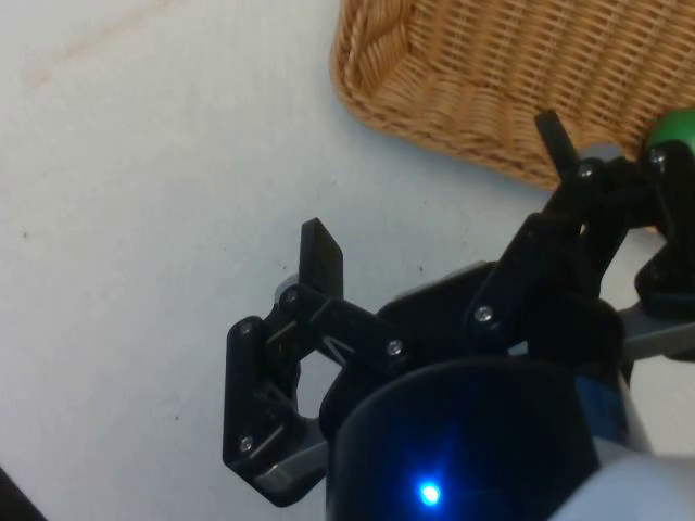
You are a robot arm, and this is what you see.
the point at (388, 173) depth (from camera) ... 43.4 centimetres.
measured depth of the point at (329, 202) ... 44.7 centimetres.
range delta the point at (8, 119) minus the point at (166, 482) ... -11.6 centimetres.
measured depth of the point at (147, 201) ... 46.4 centimetres.
